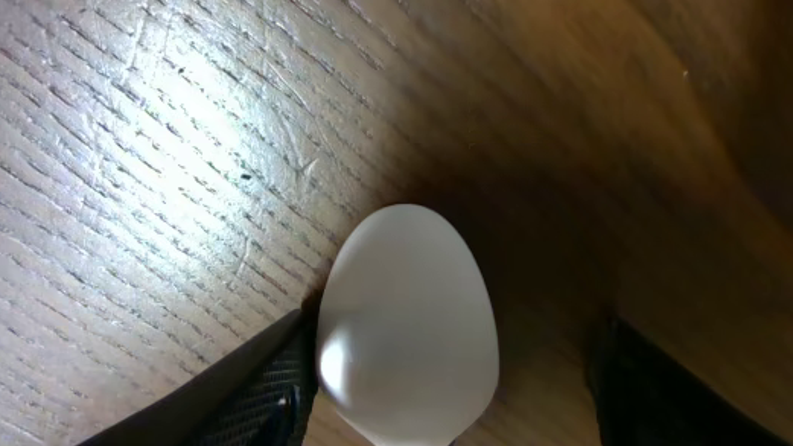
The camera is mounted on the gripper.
Input: Give me the side offset to the white spoon near (405, 335), measured from the fingertips. Tell me briefly.
Output: For the white spoon near (405, 335): 0.8 cm left.
Input: wrist camera: gripper needs up or down to point at the white spoon near (405, 335)? Tell me briefly.
Output: Up in the wrist-cam view.
